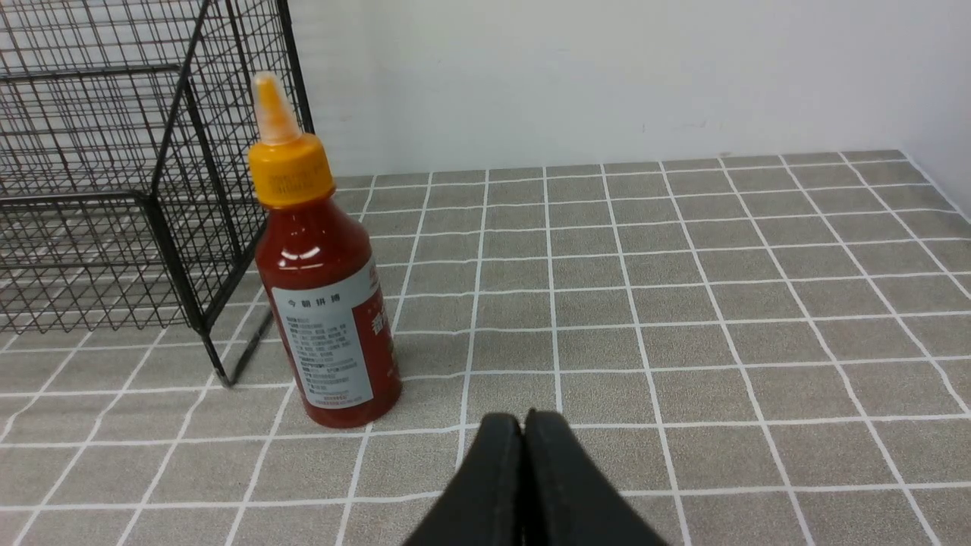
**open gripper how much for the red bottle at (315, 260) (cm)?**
5.1 cm.

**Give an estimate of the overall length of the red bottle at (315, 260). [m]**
0.174 m.

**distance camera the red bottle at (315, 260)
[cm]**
30.5 cm.

